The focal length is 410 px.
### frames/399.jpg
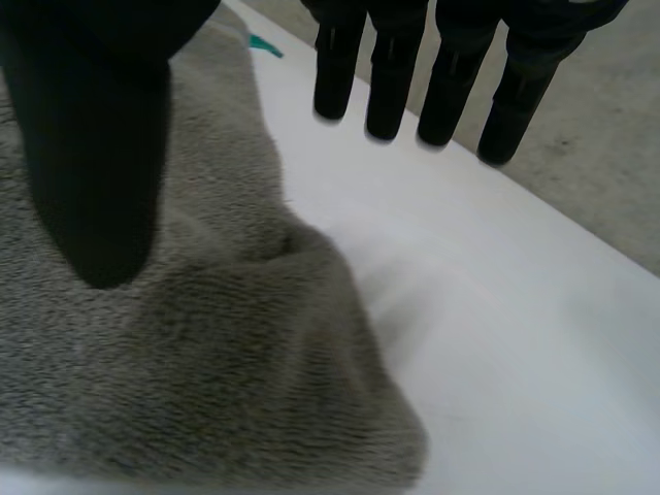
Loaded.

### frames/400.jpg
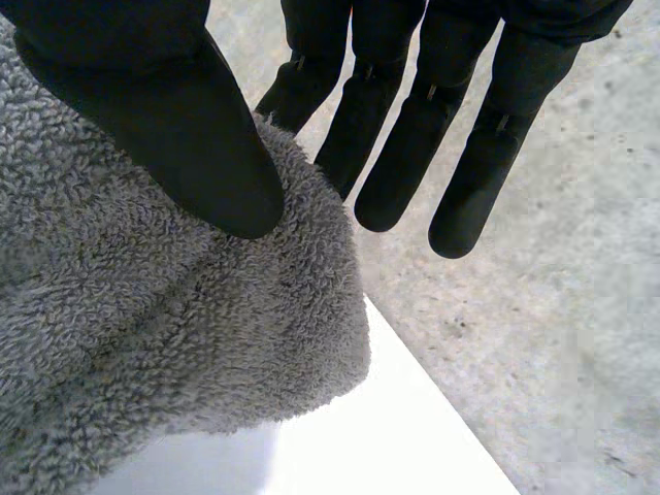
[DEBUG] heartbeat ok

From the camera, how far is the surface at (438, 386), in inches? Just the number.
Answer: 20.6
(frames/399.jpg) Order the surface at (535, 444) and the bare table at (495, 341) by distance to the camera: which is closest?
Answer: surface at (535, 444)
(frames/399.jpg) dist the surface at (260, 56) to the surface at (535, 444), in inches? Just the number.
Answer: 20.7
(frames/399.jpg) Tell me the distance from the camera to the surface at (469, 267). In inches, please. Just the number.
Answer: 13.2
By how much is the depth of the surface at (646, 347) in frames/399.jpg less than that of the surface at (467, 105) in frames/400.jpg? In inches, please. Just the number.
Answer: 6.9
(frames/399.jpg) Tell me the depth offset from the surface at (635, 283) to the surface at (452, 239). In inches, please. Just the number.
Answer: -4.4
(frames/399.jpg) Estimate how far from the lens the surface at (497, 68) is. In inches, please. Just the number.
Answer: 22.3
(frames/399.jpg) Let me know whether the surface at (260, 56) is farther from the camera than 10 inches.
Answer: yes
